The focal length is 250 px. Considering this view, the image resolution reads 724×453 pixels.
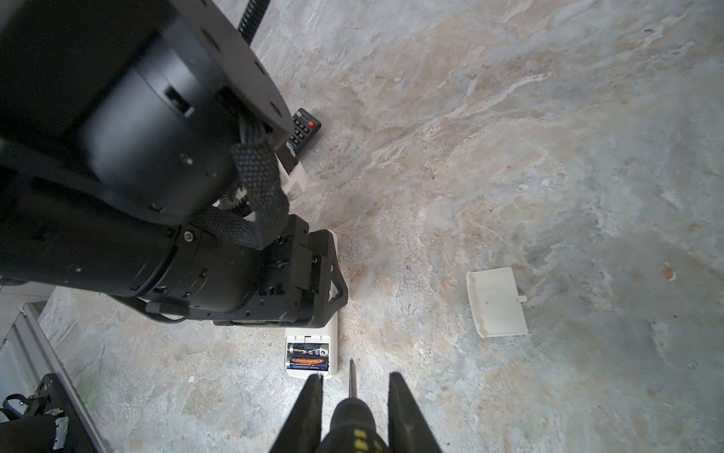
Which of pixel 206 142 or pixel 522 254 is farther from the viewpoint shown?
pixel 522 254

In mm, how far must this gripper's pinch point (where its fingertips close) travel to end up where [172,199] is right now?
93

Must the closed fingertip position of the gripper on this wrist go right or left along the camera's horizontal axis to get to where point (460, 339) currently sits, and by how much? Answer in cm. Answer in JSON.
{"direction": "right", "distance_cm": 9.3}

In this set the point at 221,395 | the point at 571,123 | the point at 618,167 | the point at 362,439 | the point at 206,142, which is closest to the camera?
the point at 362,439

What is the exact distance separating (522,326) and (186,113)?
23.6 cm

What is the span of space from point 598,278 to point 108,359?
0.583m

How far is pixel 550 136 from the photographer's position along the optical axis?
22.3cm

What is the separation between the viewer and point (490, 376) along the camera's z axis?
19.4cm

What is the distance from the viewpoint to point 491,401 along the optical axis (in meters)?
0.190

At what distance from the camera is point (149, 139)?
0.265 ft

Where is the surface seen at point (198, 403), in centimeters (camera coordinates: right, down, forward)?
(-17.2, 17.0, 29.1)

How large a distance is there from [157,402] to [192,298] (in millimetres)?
281

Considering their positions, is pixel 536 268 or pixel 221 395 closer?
pixel 536 268

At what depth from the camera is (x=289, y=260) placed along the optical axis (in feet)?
0.518

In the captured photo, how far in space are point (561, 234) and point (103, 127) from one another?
0.274 m

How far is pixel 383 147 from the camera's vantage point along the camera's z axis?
286 mm

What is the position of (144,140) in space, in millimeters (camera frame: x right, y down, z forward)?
(-65, -31, 81)

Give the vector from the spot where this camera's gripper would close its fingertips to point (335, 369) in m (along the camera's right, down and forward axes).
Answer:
(-0.011, 0.056, 0.138)

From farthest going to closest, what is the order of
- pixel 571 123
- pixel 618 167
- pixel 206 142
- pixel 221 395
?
pixel 221 395, pixel 571 123, pixel 618 167, pixel 206 142

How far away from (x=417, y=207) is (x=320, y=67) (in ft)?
0.833

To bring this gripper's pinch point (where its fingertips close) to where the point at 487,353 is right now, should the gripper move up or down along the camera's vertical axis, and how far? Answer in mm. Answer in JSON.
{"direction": "down", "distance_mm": 30}

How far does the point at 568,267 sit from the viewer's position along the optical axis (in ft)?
0.635

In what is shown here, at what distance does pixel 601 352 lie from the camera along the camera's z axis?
17.4cm

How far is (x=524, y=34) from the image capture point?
0.256m

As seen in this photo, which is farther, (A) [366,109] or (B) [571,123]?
(A) [366,109]

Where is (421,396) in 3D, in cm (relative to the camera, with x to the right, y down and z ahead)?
(5.9, 11.7, 20.9)

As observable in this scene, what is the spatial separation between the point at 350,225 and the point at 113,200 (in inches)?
8.03
